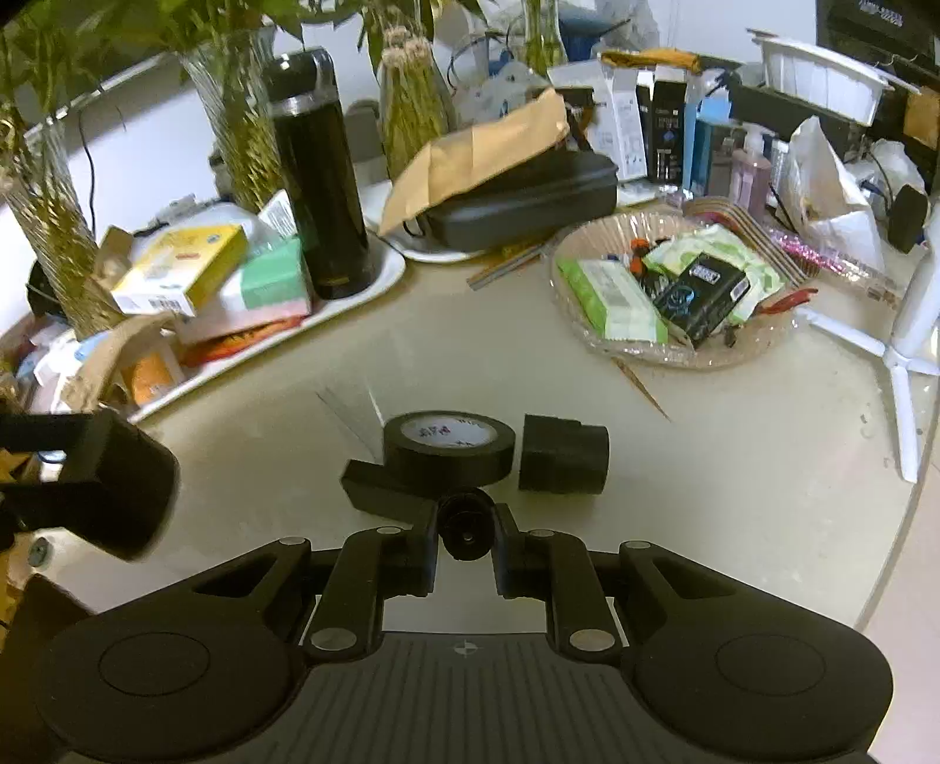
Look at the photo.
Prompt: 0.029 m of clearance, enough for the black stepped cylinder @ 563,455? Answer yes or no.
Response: No

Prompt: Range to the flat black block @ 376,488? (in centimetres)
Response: 22.8 cm

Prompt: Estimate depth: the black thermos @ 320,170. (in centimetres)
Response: 31.9 cm

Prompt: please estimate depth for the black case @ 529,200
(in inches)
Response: 14.7 in

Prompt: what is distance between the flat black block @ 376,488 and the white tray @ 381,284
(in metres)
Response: 0.235 m

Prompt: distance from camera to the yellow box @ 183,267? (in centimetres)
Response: 31.3 cm

